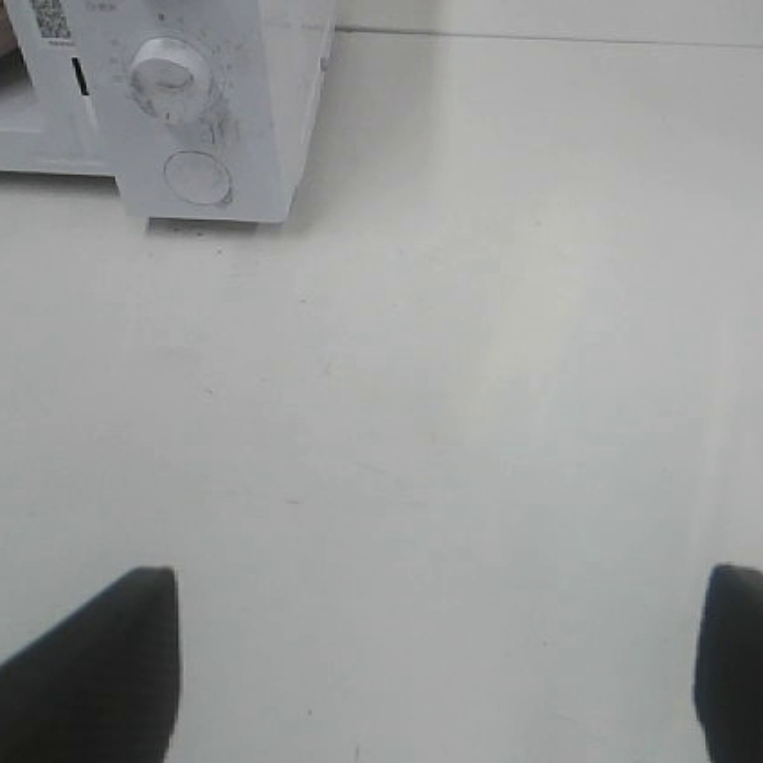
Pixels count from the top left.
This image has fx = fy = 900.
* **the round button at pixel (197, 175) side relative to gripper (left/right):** Left
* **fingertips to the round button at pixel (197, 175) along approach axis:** 0.403 m
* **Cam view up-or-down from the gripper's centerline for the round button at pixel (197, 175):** Up
